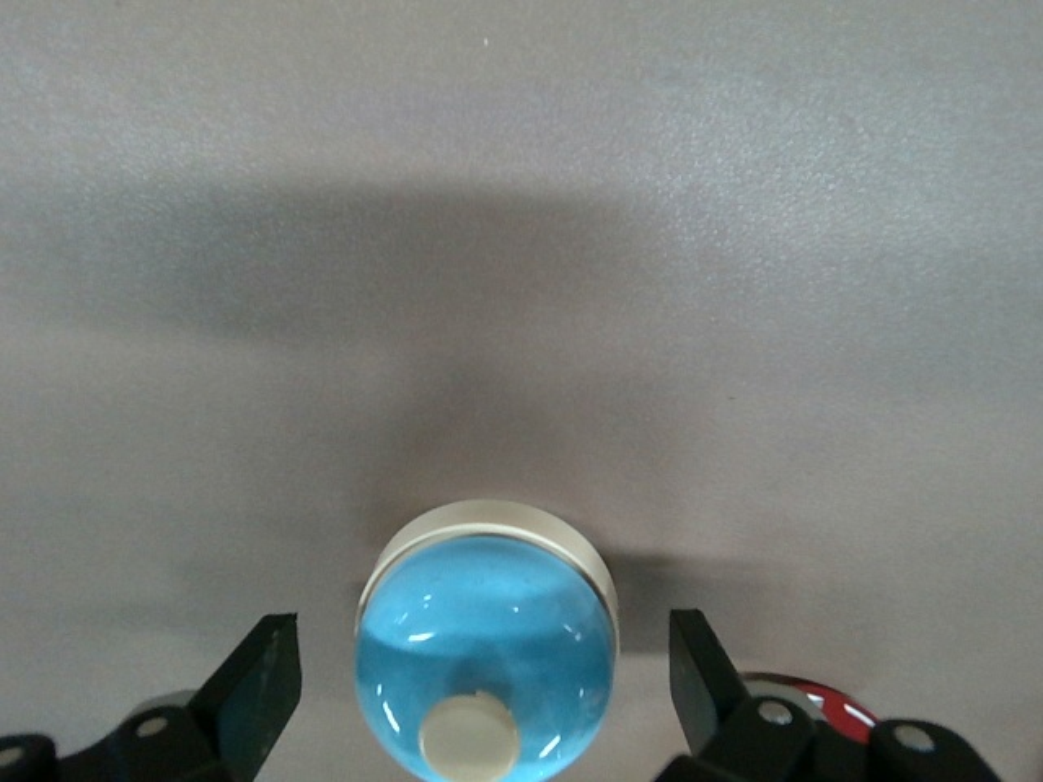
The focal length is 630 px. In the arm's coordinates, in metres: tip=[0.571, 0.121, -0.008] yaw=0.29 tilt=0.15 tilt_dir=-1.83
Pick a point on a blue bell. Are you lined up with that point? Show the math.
Blue bell: at (486, 642)
Where the gripper would land: (483, 623)
Gap right in the image ≈ 0.006 m
Gap up in the image ≈ 0.020 m (measured parallel to the ground, though from here the point appears below the landing spot)
Image right, in the arm's axes = (cos(yaw), sin(yaw)) = (cos(0.29), sin(0.29)) = (0.958, 0.286)
Image up, in the arm's axes = (-sin(yaw), cos(yaw)) = (-0.286, 0.958)
Move = gap right × image right + gap up × image up = 0.006 × (0.958, 0.286) + 0.020 × (-0.286, 0.958) = (0.000, 0.021) m
Target = tip + move = (0.571, 0.121) + (0.000, 0.021) = (0.571, 0.142) m
Distance to move = √(0.000² + 0.021²) = 0.021 m
Lined up (within 0.02 m)? 0.021 ≥ 0.02, so no
